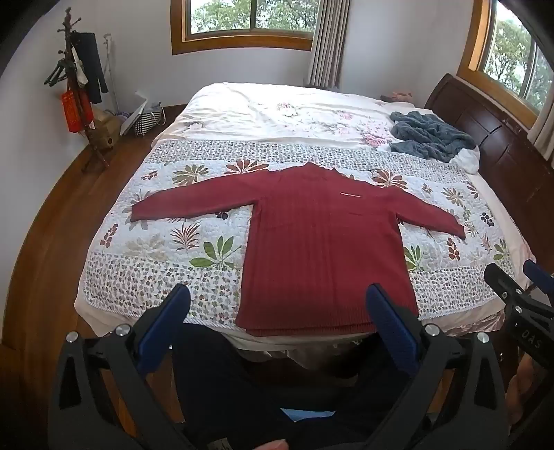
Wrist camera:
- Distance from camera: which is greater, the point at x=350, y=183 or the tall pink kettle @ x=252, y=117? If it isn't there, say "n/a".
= n/a
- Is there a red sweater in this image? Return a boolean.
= True
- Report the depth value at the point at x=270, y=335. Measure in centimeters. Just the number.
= 43.0
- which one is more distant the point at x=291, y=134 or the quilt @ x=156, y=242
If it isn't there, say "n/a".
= point at x=291, y=134
